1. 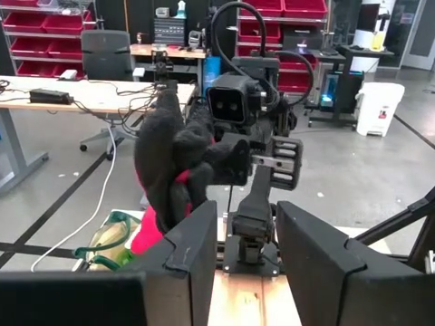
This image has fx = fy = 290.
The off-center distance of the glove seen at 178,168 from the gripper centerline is 0.046 m left.
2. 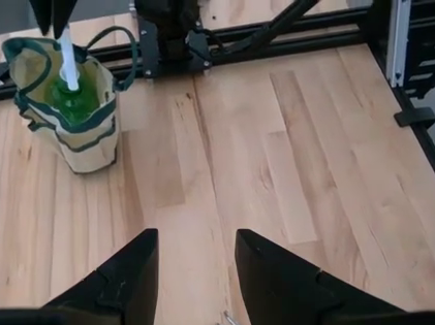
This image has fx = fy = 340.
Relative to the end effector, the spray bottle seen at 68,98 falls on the left.
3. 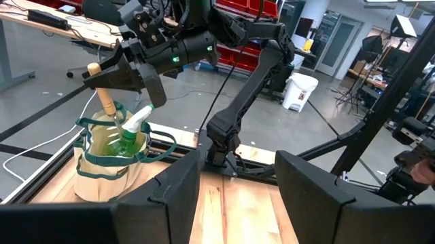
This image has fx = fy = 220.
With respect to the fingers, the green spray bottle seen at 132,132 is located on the left.
